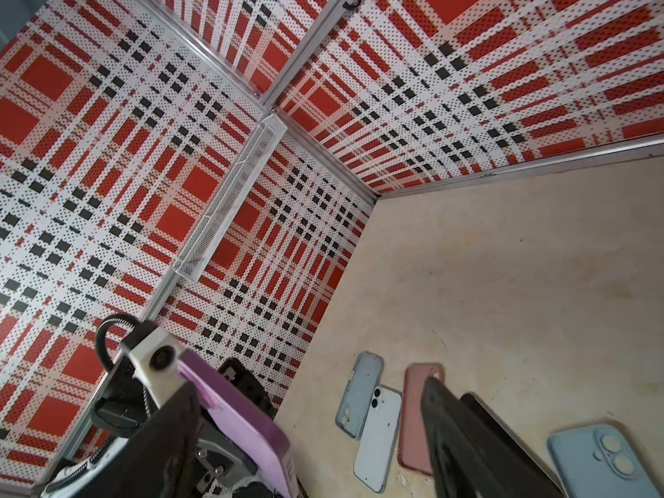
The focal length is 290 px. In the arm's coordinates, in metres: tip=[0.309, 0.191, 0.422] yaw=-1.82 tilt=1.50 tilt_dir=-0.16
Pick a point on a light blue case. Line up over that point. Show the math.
Light blue case: pixel (596, 461)
Going straight down, the gripper lands: below the image
Gap right in the image ~ 0.006 m
Gap up in the image ~ 0.078 m
Image right, in the arm's axes = (cos(yaw), sin(yaw)) = (cos(-1.82), sin(-1.82)) = (-0.247, -0.969)
Image up, in the arm's axes = (-sin(yaw), cos(yaw)) = (0.969, -0.247)
Move = gap right * image right + gap up * image up = 0.006 * (-0.247, -0.969) + 0.078 * (0.969, -0.247) = (0.074, -0.025) m
Goal = tip + move = (0.309, 0.191) + (0.074, -0.025) = (0.383, 0.166) m
Length of the move = sqrt(0.074**2 + (-0.025)**2) = 0.078 m
Lined up before moving (within 0.02 m)? 0.078 >= 0.02, so no
